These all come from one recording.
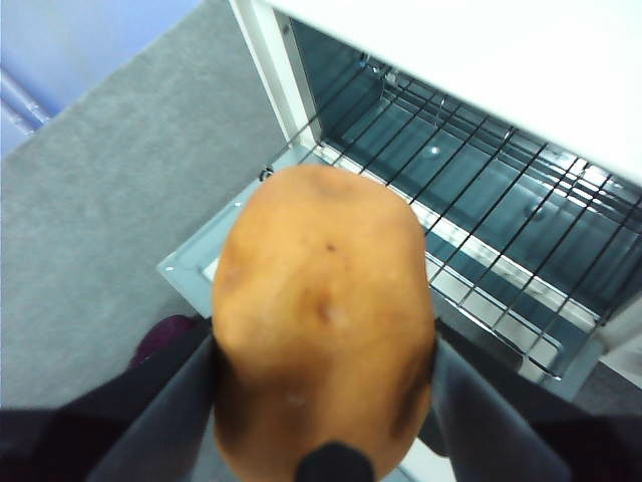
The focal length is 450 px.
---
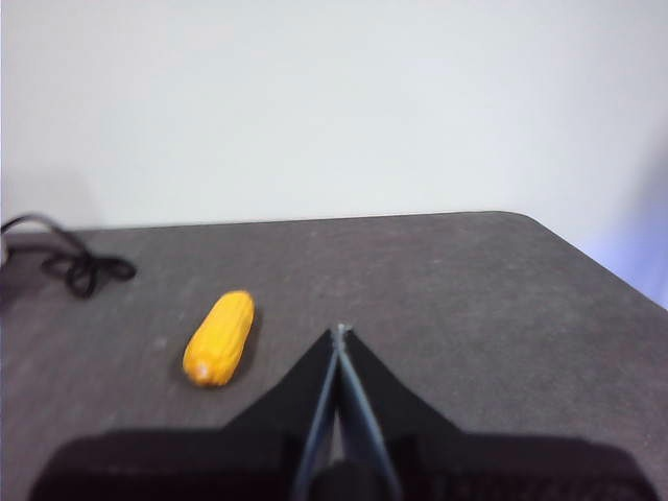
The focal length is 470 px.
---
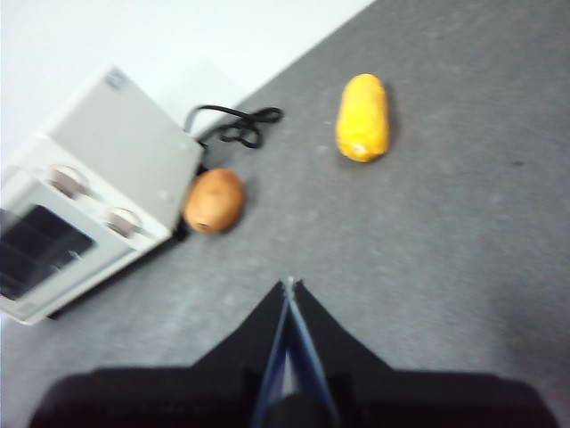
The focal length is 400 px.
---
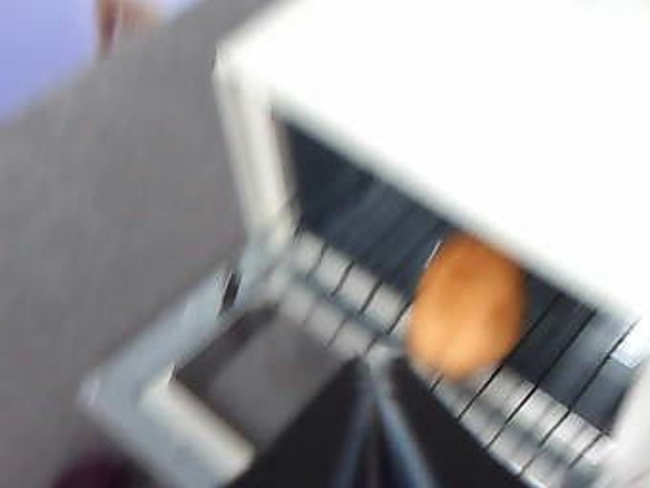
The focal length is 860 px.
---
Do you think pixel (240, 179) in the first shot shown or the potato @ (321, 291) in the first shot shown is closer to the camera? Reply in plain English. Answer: The nearer to the camera, of pixel (240, 179) in the first shot shown and the potato @ (321, 291) in the first shot shown, is the potato @ (321, 291) in the first shot shown.
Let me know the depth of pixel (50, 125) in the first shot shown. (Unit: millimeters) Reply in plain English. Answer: Pixel (50, 125) in the first shot shown lies at roughly 545 mm from the camera.
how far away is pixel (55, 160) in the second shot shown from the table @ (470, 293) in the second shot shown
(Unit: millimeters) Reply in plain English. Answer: The table @ (470, 293) in the second shot shown and pixel (55, 160) in the second shot shown are 649 mm apart.
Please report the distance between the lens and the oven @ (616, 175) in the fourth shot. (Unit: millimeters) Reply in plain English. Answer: Seen from the camera, the oven @ (616, 175) in the fourth shot lies at a depth of 428 mm.
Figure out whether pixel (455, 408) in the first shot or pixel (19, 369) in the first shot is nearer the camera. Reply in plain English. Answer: When pixel (19, 369) in the first shot and pixel (455, 408) in the first shot are compared by distance to the camera, the closer is pixel (455, 408) in the first shot.
